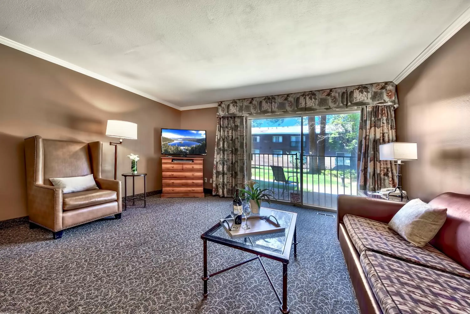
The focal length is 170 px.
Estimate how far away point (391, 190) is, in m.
2.252
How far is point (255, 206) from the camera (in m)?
1.767
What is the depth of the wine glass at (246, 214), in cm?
159.1
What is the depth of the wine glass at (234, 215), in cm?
148.6
